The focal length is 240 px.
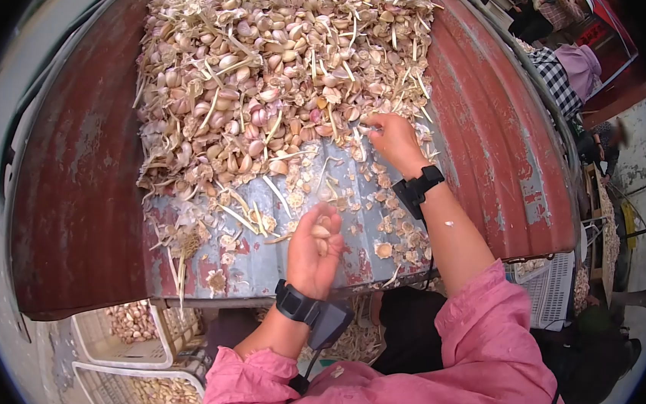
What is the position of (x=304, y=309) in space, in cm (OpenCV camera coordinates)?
(-2.2, 12.8, 25.7)

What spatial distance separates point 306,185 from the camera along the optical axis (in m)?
0.39

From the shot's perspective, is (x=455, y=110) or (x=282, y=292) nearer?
(x=282, y=292)

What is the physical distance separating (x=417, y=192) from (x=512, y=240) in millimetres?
186

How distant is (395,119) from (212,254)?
35.0cm

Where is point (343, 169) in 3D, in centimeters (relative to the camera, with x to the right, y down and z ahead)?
(3.7, -5.8, 41.8)

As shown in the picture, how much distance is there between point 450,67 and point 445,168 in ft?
0.72

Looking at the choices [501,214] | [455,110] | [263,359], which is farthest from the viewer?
[455,110]

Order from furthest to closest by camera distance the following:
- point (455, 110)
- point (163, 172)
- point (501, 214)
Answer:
point (455, 110) → point (163, 172) → point (501, 214)

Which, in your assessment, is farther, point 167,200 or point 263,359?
point 167,200

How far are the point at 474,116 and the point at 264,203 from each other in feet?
1.33

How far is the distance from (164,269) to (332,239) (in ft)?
0.91

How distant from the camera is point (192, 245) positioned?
0.31 metres

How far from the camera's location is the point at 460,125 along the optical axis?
379 mm

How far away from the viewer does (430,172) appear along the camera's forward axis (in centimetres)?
28.9

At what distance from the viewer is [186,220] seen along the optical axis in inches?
12.82

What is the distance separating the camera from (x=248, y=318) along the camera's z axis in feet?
1.13

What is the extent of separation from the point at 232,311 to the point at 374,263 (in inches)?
9.73

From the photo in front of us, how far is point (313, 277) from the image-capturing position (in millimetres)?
273

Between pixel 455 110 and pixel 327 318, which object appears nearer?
pixel 327 318

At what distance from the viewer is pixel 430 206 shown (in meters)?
0.29

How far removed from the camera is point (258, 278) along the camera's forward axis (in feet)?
1.09

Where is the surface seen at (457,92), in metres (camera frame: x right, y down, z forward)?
(0.265, -0.220, 0.371)
